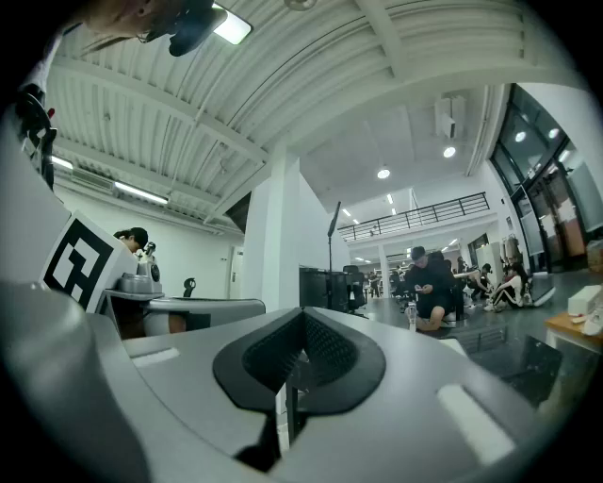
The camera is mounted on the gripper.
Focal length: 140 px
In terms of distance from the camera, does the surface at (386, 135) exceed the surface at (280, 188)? yes
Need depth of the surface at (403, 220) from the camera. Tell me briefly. Depth: 6.06 m.
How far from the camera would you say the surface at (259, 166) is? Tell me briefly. 1.86 m or so.
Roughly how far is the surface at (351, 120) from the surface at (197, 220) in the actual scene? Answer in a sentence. I get 4.42 m.
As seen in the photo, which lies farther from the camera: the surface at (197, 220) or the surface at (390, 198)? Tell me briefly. Farther: the surface at (390, 198)
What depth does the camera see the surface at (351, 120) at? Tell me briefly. Roughly 1.20 m.
